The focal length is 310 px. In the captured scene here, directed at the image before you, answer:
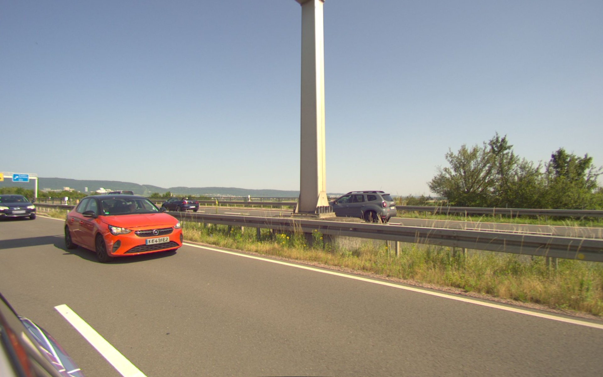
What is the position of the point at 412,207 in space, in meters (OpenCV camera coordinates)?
(5.18, 0.87, 14.07)

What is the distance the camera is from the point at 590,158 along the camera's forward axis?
18.4 metres

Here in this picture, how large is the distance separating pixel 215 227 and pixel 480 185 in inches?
826

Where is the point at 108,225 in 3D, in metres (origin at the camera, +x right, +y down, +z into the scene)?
(-4.81, 0.95, 8.00)

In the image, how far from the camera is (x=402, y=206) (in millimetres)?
14375

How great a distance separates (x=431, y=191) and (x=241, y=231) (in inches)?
771

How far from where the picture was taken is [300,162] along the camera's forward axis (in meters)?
8.25

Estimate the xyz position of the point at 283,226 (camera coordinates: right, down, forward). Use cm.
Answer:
(-33, 97, 796)

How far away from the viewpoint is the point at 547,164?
62.3 ft

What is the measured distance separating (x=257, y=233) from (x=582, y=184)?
1810cm

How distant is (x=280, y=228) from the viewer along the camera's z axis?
316 inches

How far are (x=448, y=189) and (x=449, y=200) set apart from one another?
278 cm

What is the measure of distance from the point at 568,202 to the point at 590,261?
16528 millimetres

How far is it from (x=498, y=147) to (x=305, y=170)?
17464mm

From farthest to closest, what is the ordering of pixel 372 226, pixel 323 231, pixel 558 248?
pixel 323 231, pixel 372 226, pixel 558 248

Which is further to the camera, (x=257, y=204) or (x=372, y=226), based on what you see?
(x=257, y=204)

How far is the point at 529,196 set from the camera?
60.3 feet

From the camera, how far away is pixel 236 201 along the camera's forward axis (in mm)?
33577

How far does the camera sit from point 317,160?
7.94 meters

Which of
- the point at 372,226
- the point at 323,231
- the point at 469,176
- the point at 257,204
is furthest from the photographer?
the point at 257,204

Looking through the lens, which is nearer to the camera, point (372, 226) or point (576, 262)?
point (576, 262)

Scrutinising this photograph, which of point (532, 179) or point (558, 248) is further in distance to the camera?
point (532, 179)

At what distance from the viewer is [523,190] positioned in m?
18.8
